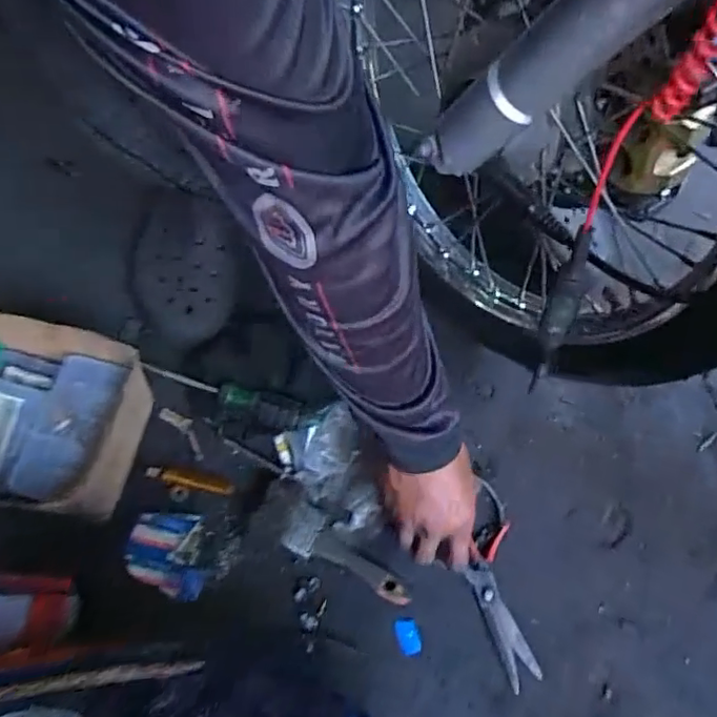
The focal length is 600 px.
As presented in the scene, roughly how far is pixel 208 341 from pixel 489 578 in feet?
1.205

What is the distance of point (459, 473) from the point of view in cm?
51.8

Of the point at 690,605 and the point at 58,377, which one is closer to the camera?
the point at 58,377

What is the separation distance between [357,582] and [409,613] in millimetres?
55

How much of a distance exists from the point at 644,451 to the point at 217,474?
1.492ft

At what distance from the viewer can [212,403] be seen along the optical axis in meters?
0.630

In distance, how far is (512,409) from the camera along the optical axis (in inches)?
25.99

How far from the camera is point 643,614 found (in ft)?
1.934

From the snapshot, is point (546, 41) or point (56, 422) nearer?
point (546, 41)

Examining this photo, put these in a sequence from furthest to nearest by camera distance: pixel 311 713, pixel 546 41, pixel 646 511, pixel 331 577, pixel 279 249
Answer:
pixel 646 511 → pixel 331 577 → pixel 311 713 → pixel 546 41 → pixel 279 249

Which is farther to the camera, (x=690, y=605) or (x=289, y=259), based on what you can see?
(x=690, y=605)

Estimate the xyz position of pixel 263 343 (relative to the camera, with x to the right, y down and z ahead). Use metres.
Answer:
(-0.100, -0.016, 0.636)

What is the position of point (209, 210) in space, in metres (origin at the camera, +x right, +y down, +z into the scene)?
(-0.159, -0.158, 0.647)

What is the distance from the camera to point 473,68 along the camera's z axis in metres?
0.487

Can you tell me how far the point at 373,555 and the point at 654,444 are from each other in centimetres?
33.0

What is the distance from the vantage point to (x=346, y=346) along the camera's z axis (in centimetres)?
36.8

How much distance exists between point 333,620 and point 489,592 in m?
0.150

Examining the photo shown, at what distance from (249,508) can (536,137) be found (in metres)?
0.422

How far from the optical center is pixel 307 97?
0.244 meters

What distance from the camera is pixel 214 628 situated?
53.6 centimetres

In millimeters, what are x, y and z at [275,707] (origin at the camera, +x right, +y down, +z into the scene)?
(-70, 295, 512)

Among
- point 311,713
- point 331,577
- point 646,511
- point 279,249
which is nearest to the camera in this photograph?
point 279,249

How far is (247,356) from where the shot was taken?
2.060ft
